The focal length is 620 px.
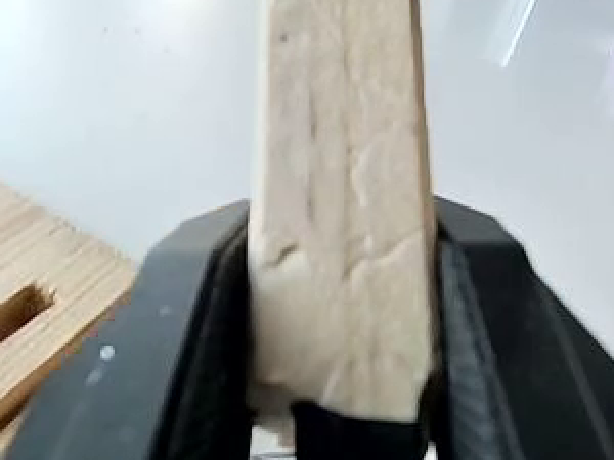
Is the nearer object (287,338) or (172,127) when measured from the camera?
(287,338)

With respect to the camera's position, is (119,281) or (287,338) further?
(119,281)

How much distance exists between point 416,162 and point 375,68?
16 millimetres

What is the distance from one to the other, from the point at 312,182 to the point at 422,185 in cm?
1.5

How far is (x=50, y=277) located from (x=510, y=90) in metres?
0.400

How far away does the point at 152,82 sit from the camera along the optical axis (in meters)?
0.405

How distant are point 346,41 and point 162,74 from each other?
1.142ft

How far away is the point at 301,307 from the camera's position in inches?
3.02

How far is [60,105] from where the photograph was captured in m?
0.365

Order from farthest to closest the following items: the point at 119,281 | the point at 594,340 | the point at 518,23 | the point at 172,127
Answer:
1. the point at 518,23
2. the point at 172,127
3. the point at 119,281
4. the point at 594,340

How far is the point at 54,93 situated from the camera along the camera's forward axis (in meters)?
0.373

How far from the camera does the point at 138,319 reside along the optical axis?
6.8 cm

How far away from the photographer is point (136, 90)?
1.287ft

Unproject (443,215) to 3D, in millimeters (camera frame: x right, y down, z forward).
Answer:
(19, -2, 85)

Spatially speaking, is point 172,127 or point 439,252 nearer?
point 439,252

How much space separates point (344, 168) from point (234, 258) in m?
0.019

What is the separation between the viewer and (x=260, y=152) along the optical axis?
85 mm

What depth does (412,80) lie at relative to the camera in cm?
8.6

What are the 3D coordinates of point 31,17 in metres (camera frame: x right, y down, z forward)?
(-0.188, -0.147, 0.436)

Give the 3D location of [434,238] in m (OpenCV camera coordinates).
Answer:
(0.017, 0.001, 0.080)

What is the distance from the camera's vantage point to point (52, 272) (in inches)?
9.55

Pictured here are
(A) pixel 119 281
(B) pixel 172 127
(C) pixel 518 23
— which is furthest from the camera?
(C) pixel 518 23

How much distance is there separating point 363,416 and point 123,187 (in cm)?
27.4
